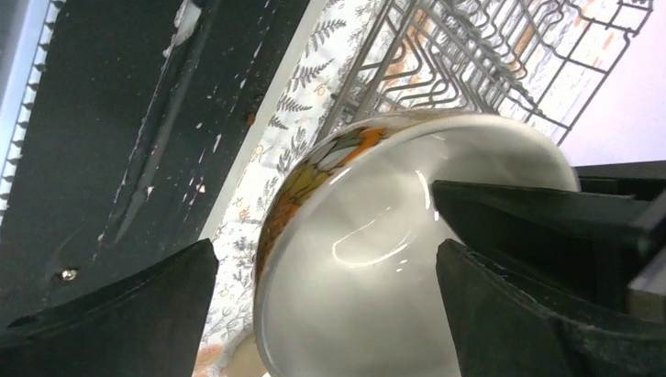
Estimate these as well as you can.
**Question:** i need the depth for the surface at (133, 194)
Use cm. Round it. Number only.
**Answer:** 27

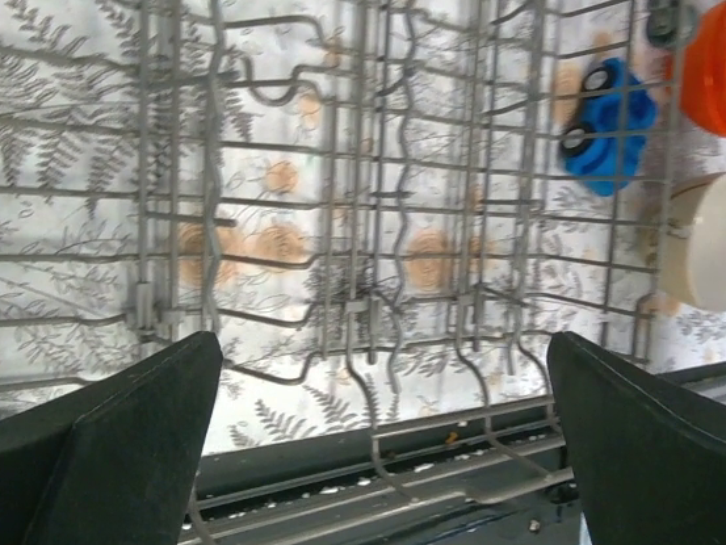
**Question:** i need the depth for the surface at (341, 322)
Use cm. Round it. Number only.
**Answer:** 35

